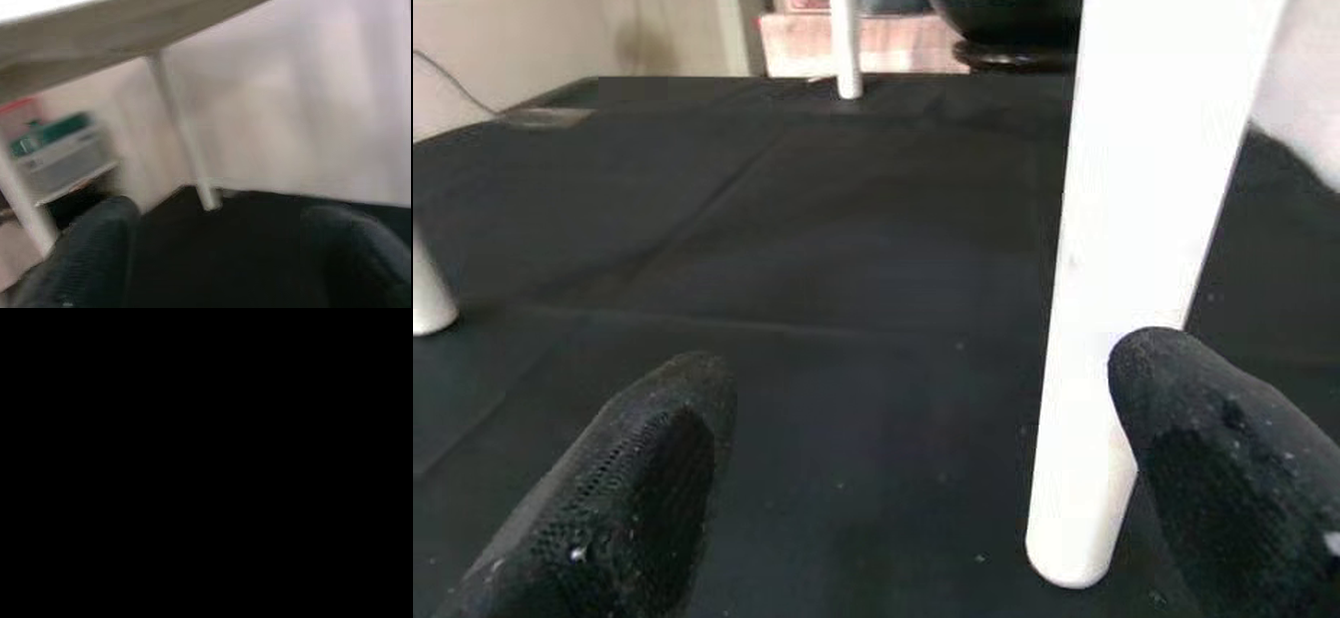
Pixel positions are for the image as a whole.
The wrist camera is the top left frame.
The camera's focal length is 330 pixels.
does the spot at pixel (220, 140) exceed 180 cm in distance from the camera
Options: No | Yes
No

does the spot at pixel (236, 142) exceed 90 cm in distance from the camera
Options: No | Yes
No

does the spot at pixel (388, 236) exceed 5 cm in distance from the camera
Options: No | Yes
Yes

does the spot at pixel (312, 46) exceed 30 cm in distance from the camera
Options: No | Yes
Yes

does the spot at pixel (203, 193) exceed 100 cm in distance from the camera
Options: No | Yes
No

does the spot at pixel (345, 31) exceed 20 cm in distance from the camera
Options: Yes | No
Yes

